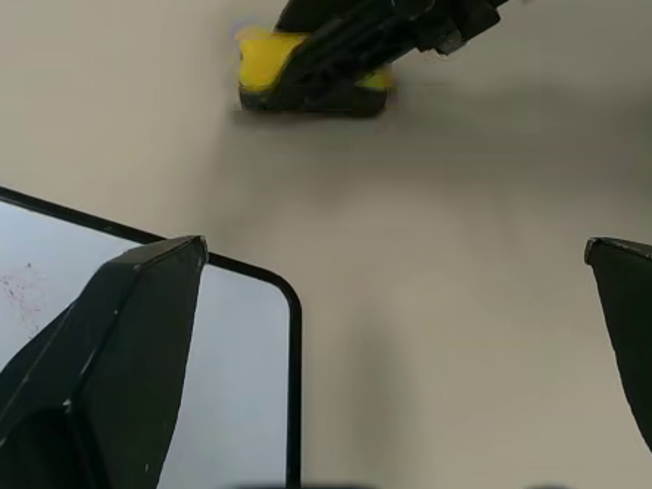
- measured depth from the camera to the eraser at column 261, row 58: 10 in
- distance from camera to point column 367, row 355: 8 in
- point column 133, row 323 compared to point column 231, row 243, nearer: point column 133, row 323
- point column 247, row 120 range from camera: 11 in
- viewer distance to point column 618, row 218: 8 in
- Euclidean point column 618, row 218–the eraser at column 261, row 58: 6 in
